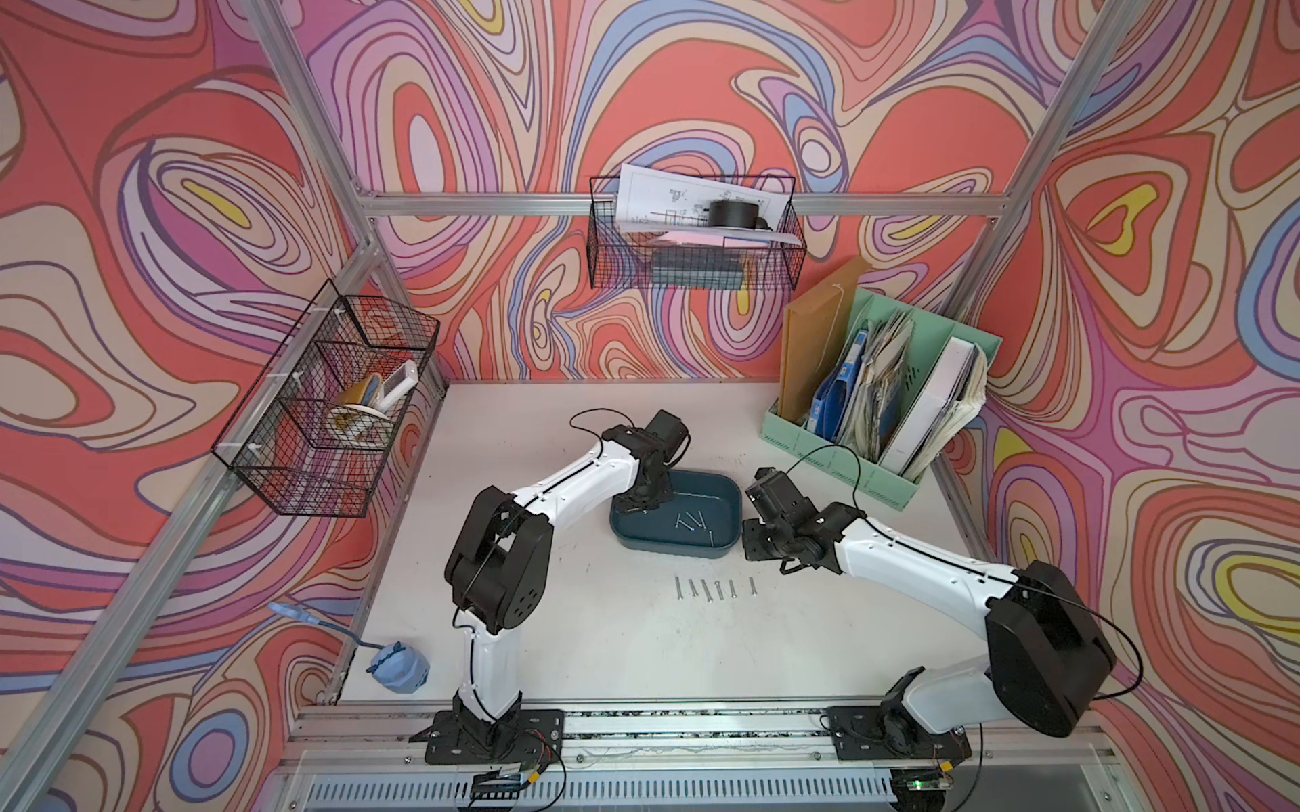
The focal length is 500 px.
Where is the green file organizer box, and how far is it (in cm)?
(880, 393), 91.2 cm
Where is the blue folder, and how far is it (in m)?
(829, 407), 0.996 m
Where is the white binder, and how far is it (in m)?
(949, 373), 0.873 m
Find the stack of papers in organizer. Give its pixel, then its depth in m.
(887, 335), 0.951 m
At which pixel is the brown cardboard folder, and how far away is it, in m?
(812, 325), 0.890 m
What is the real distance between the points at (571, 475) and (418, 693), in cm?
51.4
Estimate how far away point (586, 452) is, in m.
0.634
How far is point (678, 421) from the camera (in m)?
0.763
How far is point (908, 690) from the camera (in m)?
0.643
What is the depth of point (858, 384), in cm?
94.4
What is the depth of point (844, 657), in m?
0.828
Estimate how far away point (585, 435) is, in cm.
70.1
